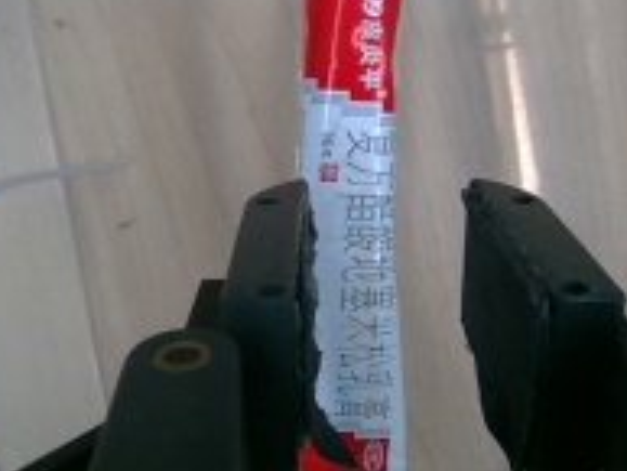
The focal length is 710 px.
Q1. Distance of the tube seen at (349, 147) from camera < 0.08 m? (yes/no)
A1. no

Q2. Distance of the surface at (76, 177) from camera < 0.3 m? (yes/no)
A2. yes

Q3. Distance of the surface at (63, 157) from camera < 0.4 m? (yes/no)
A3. yes

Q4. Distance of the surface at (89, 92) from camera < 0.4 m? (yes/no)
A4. yes

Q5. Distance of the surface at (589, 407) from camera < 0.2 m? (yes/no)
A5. yes

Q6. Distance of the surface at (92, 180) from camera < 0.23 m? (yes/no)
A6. yes

